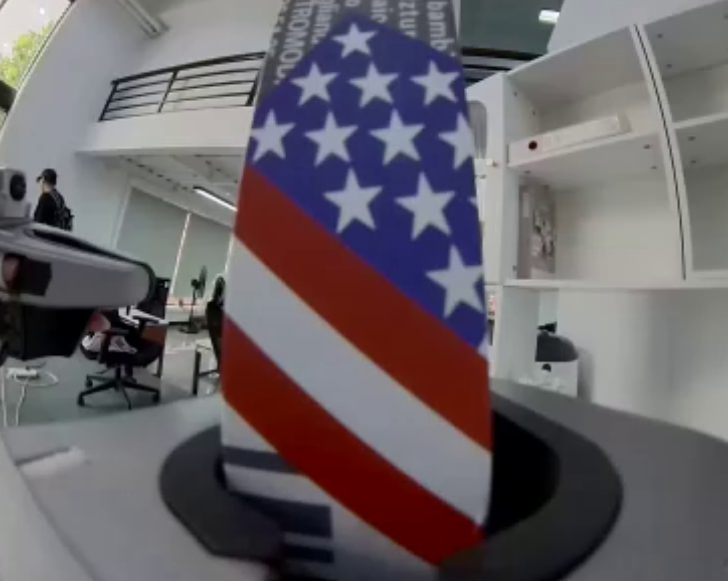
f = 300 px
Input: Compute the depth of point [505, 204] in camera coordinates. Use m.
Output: 0.716 meters
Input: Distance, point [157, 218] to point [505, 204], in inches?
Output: 276.2 inches
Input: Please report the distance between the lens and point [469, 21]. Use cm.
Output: 250.0 centimeters
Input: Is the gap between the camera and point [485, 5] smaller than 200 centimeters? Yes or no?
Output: No
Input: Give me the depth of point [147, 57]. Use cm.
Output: 340.3 centimeters
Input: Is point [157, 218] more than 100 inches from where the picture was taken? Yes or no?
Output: Yes
